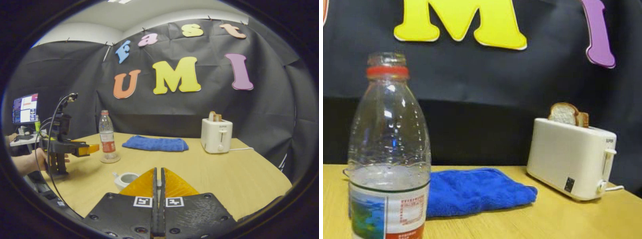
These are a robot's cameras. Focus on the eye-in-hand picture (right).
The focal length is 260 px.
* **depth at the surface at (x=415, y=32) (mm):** 549
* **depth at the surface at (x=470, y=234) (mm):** 299
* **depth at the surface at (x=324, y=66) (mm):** 481
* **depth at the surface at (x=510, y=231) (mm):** 326
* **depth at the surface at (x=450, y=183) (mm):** 434
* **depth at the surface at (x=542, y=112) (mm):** 685
